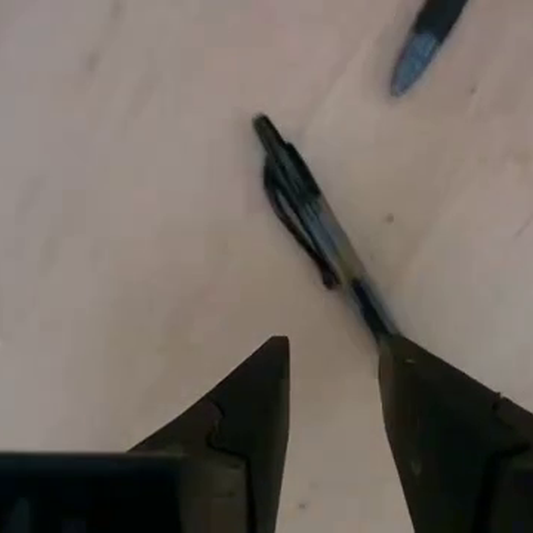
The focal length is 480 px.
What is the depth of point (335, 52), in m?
0.14
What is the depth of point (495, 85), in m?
0.15
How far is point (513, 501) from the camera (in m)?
0.05
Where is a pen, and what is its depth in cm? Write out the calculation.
Pixel: (313, 233)
Edge pixels: (253, 121), (367, 325)
Apparent span = sqrt((367 - 253)**2 + (325 - 121)**2) = 234 px
Physical span ~ 7.1 cm
Depth = focal length * physical span / apparent span = 480 * 7.1 / 234 = 14.6 cm
